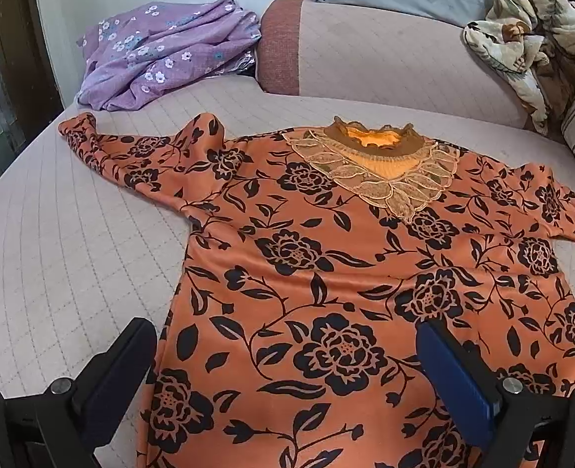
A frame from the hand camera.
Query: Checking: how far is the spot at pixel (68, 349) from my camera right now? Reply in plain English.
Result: About 21.3 centimetres.
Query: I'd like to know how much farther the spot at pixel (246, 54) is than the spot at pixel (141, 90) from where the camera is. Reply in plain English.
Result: 9.4 centimetres farther.
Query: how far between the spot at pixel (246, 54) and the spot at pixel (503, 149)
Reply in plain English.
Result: They're about 60.2 centimetres apart.
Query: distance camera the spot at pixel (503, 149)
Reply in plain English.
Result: 48.9 centimetres from the camera.
